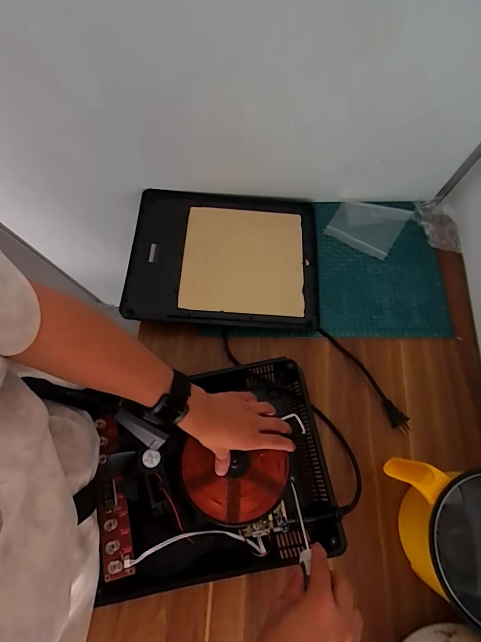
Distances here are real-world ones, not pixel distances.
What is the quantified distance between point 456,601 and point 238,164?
0.681m

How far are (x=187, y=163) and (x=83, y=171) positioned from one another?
0.637ft

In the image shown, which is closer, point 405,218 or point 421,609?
point 421,609

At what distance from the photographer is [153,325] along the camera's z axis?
601 mm

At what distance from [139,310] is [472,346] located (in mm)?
592

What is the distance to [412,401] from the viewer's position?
22.16 inches

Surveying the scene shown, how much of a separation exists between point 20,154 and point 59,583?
2.079 ft

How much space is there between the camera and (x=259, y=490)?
484 millimetres

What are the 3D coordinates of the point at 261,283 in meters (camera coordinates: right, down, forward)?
(0.037, -0.067, 0.622)

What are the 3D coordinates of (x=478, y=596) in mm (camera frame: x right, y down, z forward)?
(285, 330, 412)

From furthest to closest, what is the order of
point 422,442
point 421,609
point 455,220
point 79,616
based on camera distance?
point 455,220, point 422,442, point 421,609, point 79,616

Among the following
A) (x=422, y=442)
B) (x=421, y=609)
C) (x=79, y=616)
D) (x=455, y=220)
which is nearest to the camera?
(x=79, y=616)

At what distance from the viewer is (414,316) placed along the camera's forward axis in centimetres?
61.7

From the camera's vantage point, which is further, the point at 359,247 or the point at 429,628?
the point at 359,247

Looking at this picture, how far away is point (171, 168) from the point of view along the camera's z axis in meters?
0.621

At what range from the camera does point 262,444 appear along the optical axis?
1.510 feet

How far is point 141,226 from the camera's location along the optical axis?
675 mm

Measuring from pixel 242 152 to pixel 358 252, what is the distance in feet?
0.940

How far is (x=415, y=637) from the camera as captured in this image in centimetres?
43.0

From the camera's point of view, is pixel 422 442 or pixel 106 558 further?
pixel 422 442

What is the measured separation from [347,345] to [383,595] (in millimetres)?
358

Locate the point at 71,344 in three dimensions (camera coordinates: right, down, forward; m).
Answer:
(-0.150, 0.021, 0.307)

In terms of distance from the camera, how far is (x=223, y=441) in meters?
0.431
